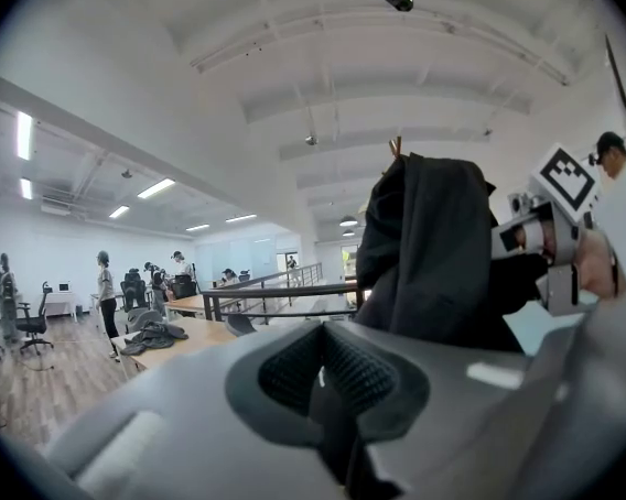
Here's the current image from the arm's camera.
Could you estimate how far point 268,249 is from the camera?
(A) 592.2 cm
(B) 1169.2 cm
A
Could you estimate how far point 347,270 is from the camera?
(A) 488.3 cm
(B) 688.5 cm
B
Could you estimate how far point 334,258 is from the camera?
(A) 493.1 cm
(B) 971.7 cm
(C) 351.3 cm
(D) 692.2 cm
D
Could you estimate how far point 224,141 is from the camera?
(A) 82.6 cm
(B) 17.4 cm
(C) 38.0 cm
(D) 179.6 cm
D
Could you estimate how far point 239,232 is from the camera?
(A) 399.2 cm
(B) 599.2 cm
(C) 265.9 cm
B
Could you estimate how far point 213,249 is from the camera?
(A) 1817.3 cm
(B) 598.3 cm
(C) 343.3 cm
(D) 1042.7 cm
B
